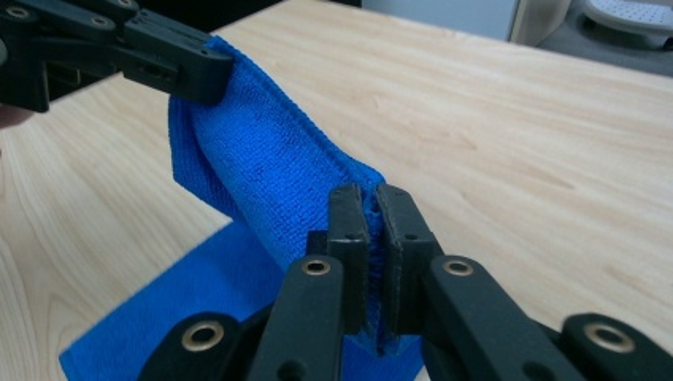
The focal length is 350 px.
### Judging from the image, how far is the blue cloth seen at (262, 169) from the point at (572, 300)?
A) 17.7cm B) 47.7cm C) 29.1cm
A)

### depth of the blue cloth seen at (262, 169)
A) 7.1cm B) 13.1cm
B)

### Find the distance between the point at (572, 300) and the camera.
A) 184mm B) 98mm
A)

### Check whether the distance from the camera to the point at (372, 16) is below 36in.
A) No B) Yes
B)

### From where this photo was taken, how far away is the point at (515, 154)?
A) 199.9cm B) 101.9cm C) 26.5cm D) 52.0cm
C)

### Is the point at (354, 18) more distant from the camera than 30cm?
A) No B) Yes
B)

